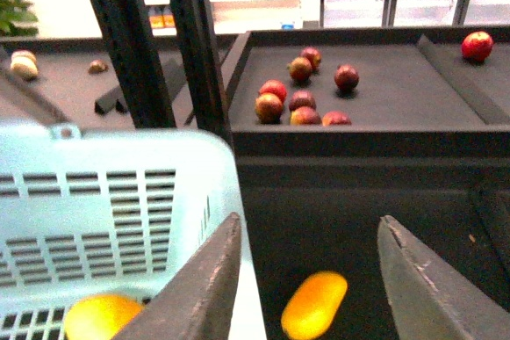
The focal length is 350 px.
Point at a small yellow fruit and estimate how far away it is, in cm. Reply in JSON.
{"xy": [311, 310], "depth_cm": 48.6}
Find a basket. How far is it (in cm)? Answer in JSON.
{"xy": [106, 212], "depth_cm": 32.0}
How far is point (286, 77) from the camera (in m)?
1.206
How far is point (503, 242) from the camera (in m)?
0.624
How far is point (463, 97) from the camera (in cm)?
104.4
